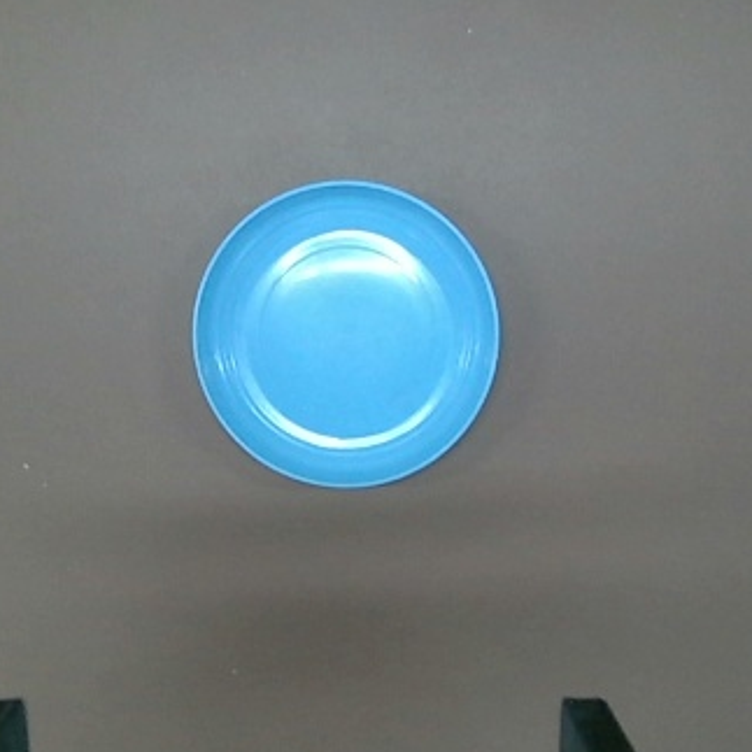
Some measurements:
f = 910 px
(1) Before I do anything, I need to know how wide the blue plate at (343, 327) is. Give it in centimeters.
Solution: approximately 19.5 cm
